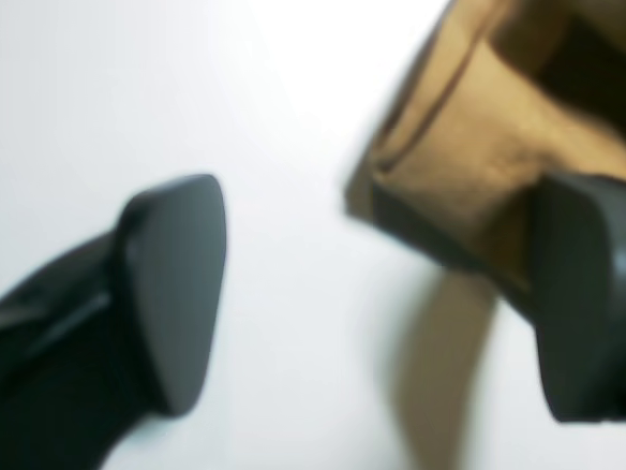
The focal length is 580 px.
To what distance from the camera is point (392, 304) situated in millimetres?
130

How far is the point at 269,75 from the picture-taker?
0.124m

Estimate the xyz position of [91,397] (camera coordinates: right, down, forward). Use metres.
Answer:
(-0.029, 0.022, 0.082)

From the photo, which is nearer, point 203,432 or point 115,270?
point 115,270

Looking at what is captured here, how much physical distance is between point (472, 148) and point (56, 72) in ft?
0.270

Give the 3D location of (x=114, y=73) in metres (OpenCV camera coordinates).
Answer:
(-0.039, -0.032, 0.121)

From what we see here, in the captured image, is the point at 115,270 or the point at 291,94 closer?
the point at 115,270

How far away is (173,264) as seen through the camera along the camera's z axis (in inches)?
3.58

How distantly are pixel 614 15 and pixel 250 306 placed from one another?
0.302ft

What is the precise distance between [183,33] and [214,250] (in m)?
0.046

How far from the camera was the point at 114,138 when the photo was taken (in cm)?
12.2

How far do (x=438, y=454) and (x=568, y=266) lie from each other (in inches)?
2.71

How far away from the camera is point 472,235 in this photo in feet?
0.383

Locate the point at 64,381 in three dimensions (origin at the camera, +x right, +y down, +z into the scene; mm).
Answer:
(-31, 18, 77)

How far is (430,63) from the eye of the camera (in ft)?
0.399

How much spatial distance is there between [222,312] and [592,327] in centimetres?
7.7

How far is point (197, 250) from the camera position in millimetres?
100

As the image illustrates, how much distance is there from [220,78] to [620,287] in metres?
0.087

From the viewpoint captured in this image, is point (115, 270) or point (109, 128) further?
point (109, 128)

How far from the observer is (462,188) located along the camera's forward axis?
11.3 centimetres

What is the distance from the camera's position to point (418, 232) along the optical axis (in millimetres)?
129
